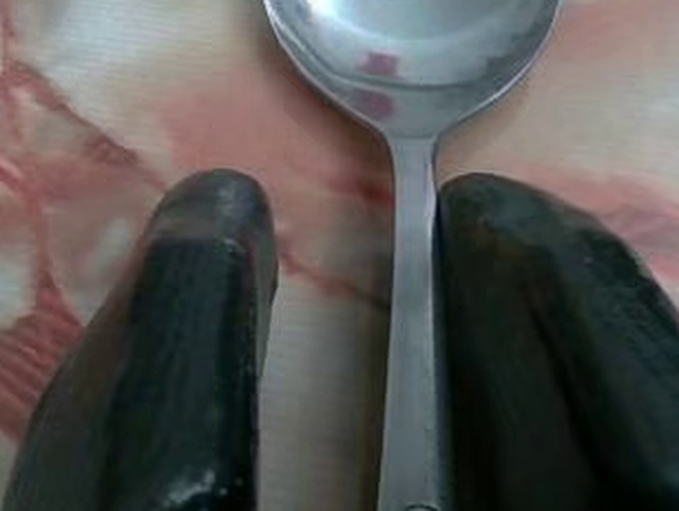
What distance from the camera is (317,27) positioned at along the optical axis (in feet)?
0.395

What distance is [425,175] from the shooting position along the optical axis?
0.355 feet

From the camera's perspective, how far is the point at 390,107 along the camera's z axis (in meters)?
0.115

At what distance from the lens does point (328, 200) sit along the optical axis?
121 mm

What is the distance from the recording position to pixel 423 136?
0.112 m

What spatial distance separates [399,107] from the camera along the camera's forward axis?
11.5 cm

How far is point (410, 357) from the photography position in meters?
0.093
